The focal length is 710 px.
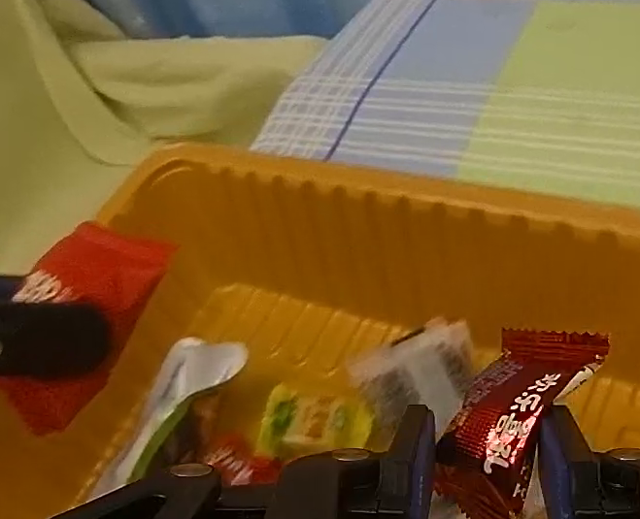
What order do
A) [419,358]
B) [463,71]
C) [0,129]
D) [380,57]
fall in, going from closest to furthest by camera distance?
[419,358], [463,71], [380,57], [0,129]

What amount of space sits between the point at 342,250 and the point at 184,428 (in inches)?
3.79

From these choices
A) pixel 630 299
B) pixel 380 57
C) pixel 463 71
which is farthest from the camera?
pixel 380 57

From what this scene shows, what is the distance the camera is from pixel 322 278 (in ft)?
1.025

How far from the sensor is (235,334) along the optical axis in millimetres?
334

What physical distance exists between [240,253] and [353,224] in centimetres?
7.6

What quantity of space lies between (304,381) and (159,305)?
8.3cm

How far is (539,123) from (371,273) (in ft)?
0.442

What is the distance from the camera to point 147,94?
1.066 m

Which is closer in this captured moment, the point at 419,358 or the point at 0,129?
the point at 419,358

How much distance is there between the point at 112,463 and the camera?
30.8 centimetres

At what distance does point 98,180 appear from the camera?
1.137 m

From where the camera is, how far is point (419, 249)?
26.9cm

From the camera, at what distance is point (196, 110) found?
3.318 ft

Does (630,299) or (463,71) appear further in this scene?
(463,71)

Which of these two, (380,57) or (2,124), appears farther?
(2,124)

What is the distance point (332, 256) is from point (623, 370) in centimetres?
12.6

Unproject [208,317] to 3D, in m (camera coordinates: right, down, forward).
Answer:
(-0.054, 0.028, 0.347)

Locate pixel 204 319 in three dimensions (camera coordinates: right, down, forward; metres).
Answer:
(-0.056, 0.029, 0.347)

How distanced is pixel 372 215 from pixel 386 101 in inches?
6.16

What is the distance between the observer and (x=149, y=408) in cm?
29.2

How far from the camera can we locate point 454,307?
10.78 inches

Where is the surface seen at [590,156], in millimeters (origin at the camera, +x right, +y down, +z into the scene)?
(129, -50, 328)
